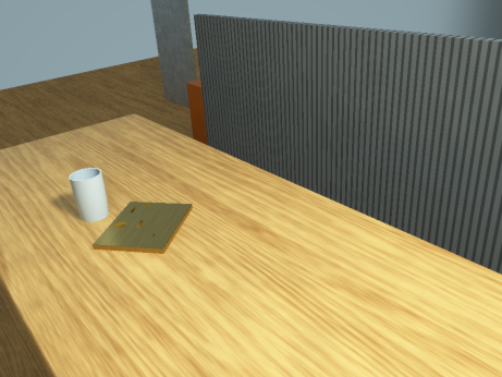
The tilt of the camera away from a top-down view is 64 degrees.
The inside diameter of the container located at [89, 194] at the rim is 4.8 centimeters.
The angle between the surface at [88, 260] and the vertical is 90 degrees.
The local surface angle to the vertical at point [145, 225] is 86 degrees.
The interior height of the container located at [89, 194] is 6.9 centimeters.
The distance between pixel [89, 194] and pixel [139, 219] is 9.1 centimeters.
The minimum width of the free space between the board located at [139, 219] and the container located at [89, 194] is 2.6 centimeters.
